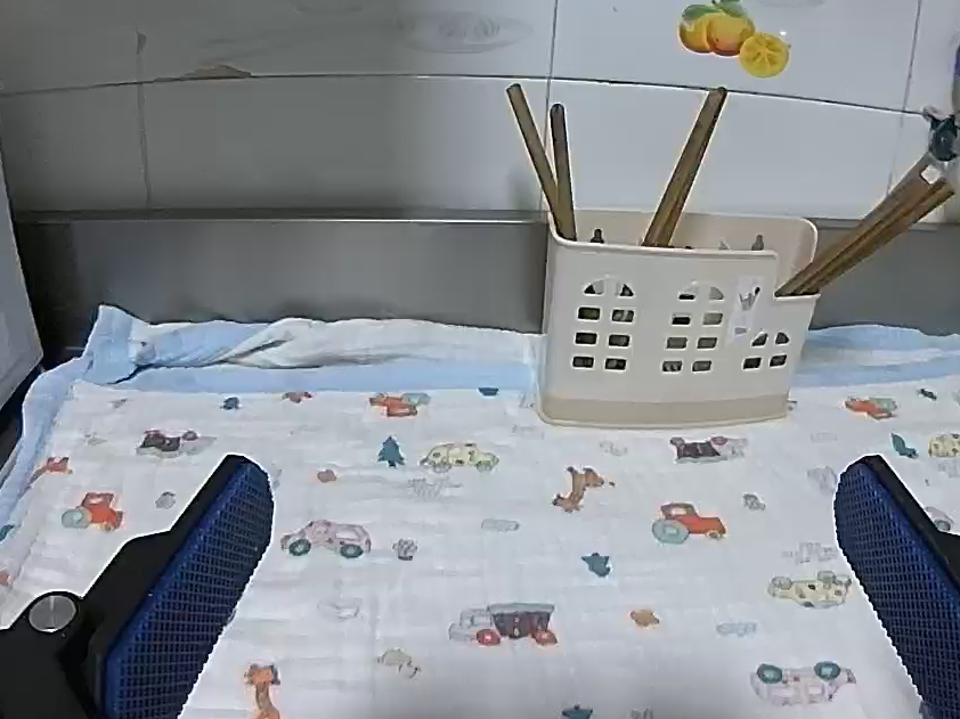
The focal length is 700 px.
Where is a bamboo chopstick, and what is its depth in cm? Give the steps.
Location: (681, 181)
Endpoints: (653, 246), (724, 89)
Size in the image = sqrt((724 - 653)**2 + (246 - 89)**2) = 172 px
True size ~ 10.7 cm
Depth = focal length * true size / size in the image = 700 * 10.7 / 172 = 43.5 cm
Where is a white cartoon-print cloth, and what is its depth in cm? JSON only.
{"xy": [542, 711], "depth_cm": 28.2}
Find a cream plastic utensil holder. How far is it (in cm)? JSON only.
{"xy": [656, 335], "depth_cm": 47.0}
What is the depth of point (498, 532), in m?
0.39
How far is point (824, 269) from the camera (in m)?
0.45
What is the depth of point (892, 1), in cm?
54.4
